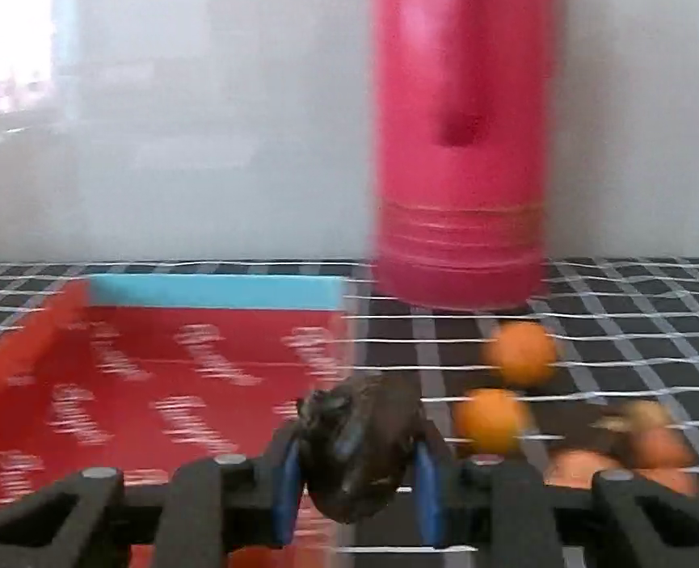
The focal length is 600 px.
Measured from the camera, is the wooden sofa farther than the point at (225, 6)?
wooden sofa not visible
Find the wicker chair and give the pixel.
not in frame
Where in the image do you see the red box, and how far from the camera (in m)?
(149, 390), 0.334 m
